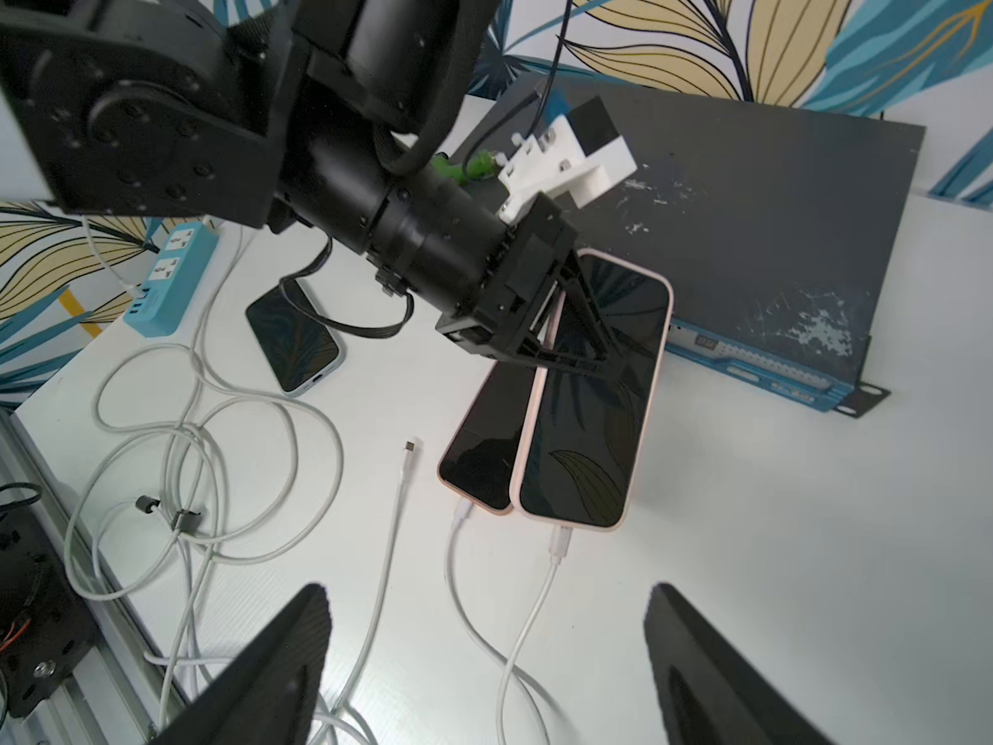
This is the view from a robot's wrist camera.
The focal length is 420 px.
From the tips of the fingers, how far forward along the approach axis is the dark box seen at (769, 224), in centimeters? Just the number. 32.5
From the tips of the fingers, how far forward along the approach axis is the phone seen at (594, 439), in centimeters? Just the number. 14.3
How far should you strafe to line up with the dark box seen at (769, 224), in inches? 9.8 right
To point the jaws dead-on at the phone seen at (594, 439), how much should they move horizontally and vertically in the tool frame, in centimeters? 6.4 right, 6.0 down
